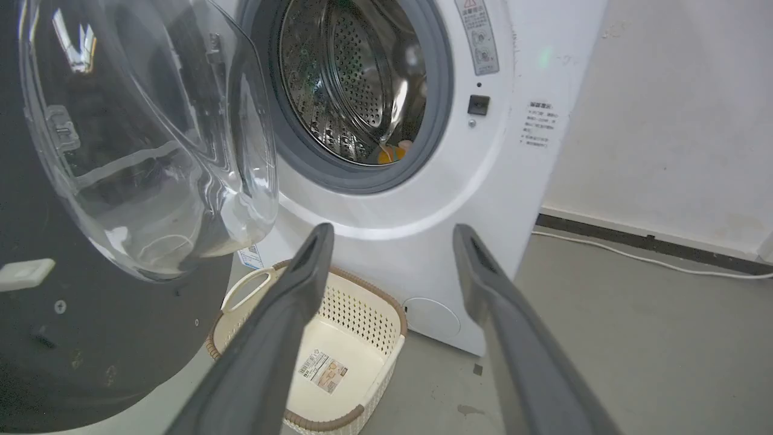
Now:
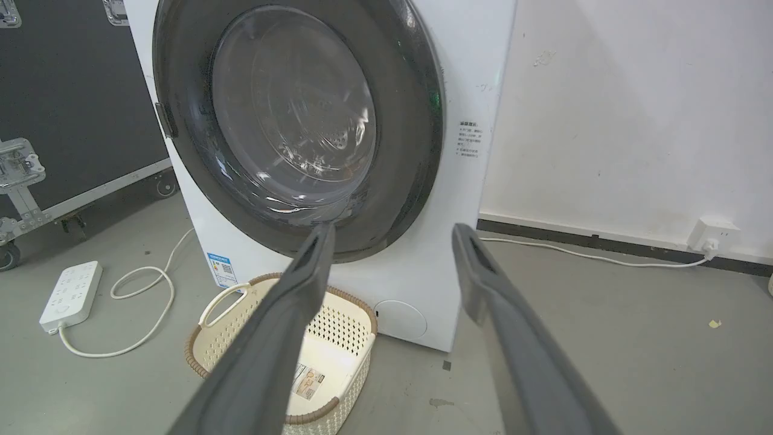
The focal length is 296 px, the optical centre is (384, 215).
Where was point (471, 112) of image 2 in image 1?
[546, 91]
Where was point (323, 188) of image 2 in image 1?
[357, 173]
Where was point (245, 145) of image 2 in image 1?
[273, 120]
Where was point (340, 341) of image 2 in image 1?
[365, 333]
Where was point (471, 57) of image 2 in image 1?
[555, 18]
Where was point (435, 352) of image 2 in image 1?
[466, 355]
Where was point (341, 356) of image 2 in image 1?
[367, 351]
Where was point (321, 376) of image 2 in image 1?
[344, 369]
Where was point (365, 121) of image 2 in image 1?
[409, 96]
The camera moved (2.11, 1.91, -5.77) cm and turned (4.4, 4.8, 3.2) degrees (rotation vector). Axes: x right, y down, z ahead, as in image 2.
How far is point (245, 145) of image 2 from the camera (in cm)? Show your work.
Same point in image 1: (273, 120)
Lens distortion: small
Without the rotation = (273, 120) rotated by (-4.4, -4.8, -3.2) degrees = (242, 149)
Parallax in y = 149 - 145 = 4 px, too small to triangulate
Depth by eye ≈ 55.2 cm
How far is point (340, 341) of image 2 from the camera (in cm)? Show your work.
Same point in image 1: (365, 333)
Lens distortion: small
Without the rotation = (365, 333) rotated by (-4.4, -4.8, -3.2) degrees = (346, 363)
Parallax in y = 363 - 341 = 22 px
Pixels from centre = 363 - 215 = 148 px
Depth = (focal length × move down - pixels from centre × move ahead) / parallax = (296 × 1.91 - 148 × (-5.77)) / 22 = (565.36 - (-853.96)) / 22 = 1419.32 / 22 = 64.5 cm
